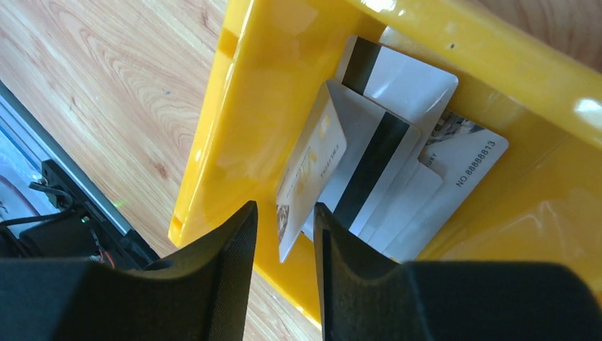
Distance from the claw tips to the yellow tray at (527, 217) is estimated at 11cm.
